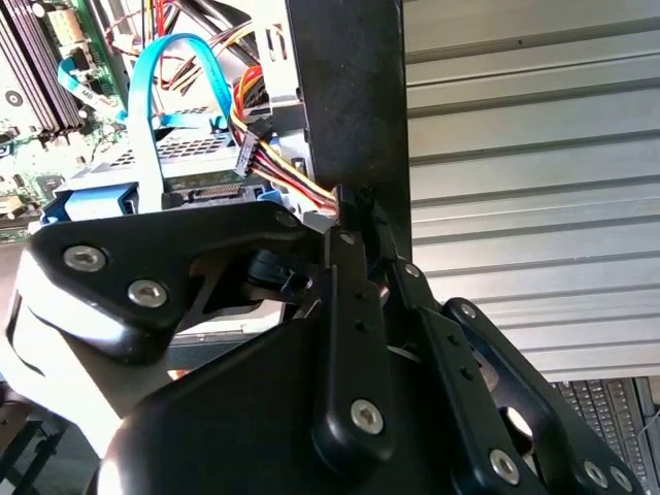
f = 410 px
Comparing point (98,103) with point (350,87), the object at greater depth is point (98,103).
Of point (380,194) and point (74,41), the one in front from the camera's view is point (380,194).
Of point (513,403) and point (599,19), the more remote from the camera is point (599,19).
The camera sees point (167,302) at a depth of 2.8 inches.
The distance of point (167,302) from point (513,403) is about 3.4 inches.
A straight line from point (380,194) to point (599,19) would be 9.5 inches long.
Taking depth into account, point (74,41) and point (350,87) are 9.1 inches apart.
